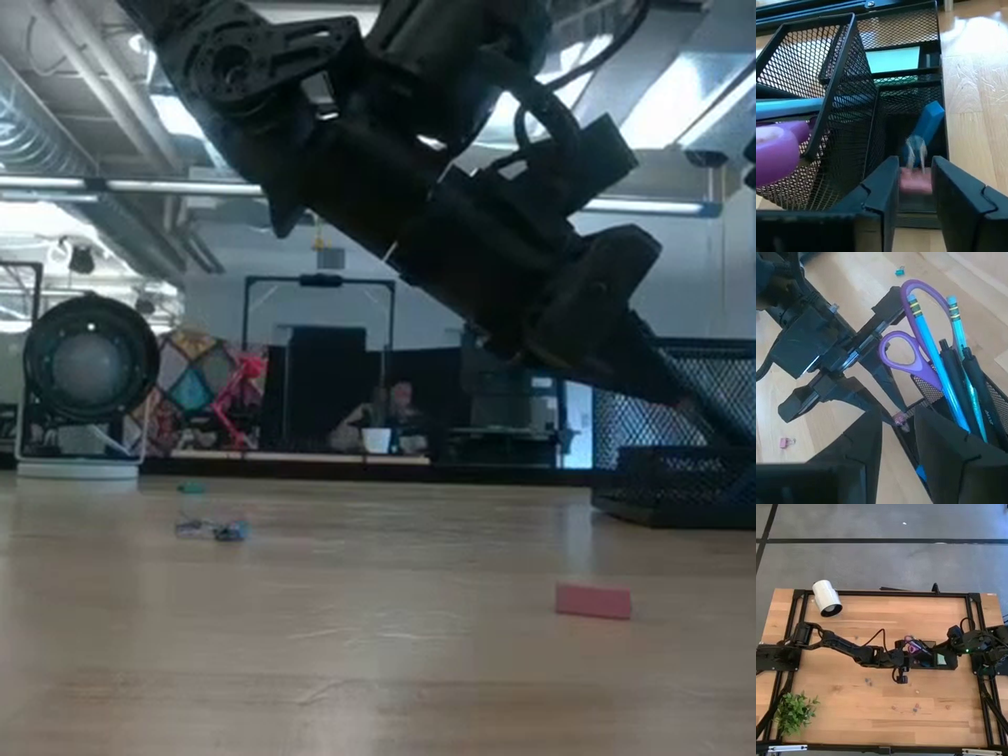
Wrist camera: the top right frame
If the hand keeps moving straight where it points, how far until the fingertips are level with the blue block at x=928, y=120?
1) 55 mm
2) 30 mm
1
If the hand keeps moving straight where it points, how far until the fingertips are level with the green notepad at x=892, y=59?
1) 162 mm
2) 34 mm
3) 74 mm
1
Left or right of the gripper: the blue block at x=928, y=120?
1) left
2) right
2
